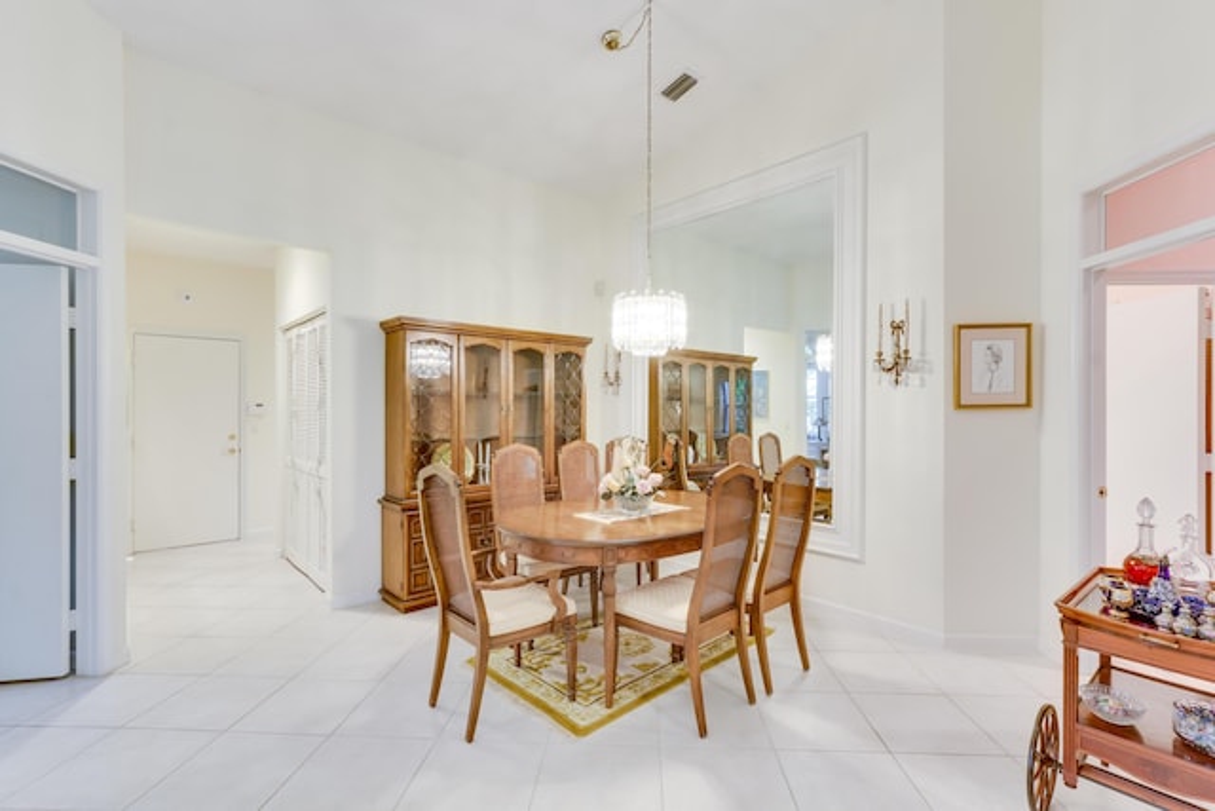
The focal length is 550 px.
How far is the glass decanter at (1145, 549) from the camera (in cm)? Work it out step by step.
Edge pixels: (1152, 501), (1132, 584)
Actual span ≈ 27.4 cm
Apparent span = √((1152 - 1132)² + (584 - 501)²) = 85 px
Depth = focal length · actual span / apparent span = 550 · 27.4 / 85 = 177.3 cm
